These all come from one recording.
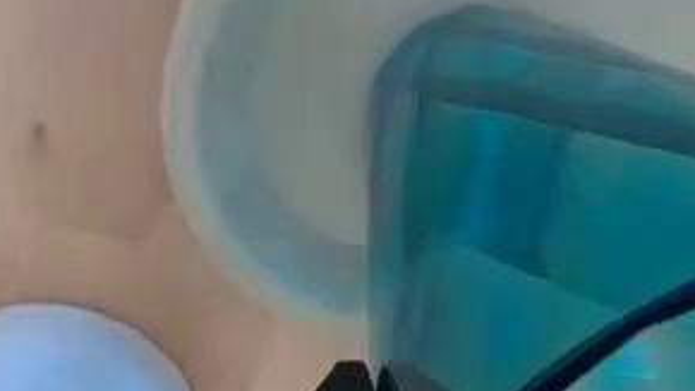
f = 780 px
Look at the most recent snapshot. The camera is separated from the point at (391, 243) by 229 millimetres.
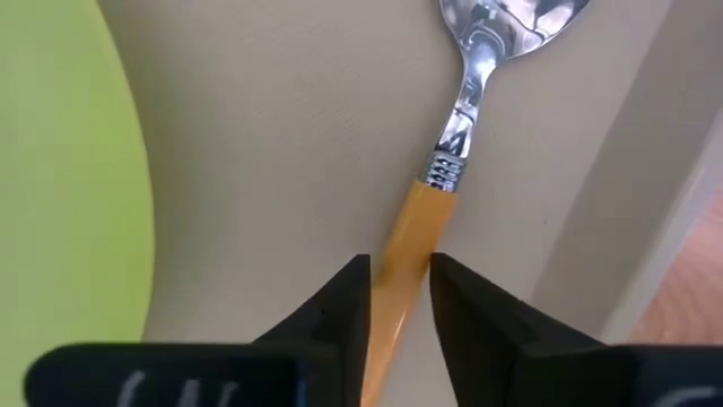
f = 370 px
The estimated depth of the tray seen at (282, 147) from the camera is 110 millimetres.
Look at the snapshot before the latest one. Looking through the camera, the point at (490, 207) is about 227 millimetres away.
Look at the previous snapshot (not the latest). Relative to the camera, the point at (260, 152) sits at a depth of 216 millimetres.
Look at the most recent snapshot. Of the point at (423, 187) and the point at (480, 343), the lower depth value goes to the point at (480, 343).
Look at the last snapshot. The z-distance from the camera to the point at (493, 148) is 111 millimetres.
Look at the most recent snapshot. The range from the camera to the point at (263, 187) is 114 millimetres.
